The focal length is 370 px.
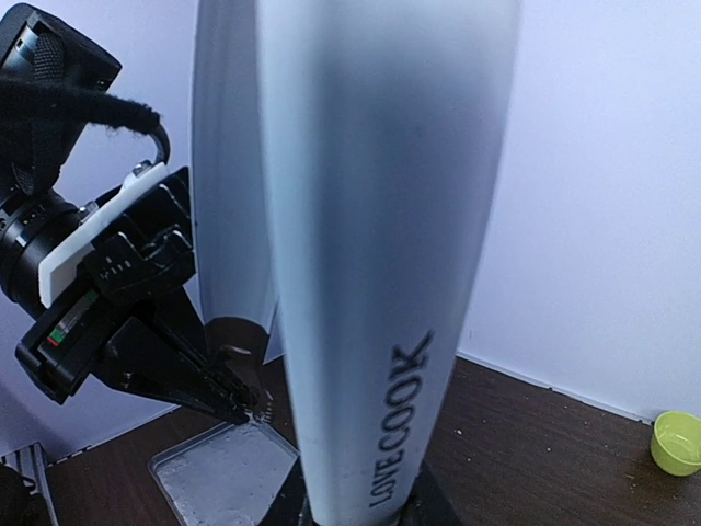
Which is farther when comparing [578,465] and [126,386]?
[578,465]

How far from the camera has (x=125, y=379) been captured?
0.483 ft

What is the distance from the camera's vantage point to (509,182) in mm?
563

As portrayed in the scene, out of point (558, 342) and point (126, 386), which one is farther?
point (558, 342)

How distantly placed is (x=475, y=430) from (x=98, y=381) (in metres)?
0.59

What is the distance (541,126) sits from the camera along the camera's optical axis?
0.50m

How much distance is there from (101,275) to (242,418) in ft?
0.35

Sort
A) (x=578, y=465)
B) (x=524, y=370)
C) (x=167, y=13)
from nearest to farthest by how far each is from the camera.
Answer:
(x=578, y=465), (x=167, y=13), (x=524, y=370)

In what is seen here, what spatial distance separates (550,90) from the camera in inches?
18.62

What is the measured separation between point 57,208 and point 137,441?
48.0 centimetres

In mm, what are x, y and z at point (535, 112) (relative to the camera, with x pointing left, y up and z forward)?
(-277, 229, 500)

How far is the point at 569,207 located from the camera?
1.655ft

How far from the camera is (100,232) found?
88 millimetres

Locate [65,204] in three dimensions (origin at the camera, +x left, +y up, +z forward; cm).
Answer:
(14.0, 2.7, 14.0)

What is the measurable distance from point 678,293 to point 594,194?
20.2cm

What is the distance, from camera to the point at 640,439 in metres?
0.41

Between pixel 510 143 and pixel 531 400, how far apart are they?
1.387ft

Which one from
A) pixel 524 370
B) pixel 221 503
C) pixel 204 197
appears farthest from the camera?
pixel 524 370

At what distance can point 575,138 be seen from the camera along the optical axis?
0.47 metres

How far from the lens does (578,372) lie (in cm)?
54.3

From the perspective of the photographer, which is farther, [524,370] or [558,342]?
[524,370]

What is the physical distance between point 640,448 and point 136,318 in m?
0.64

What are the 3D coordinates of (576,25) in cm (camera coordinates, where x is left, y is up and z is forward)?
(-32.8, 34.8, 40.9)
